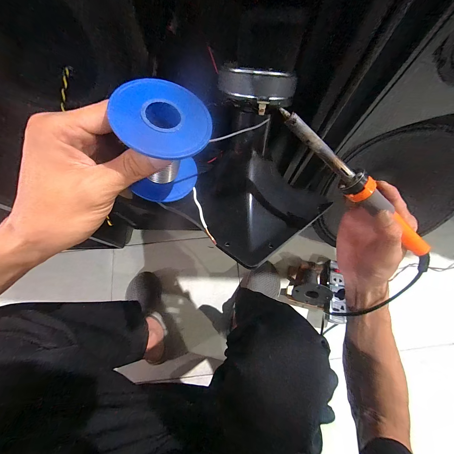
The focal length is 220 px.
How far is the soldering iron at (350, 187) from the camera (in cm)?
20.4
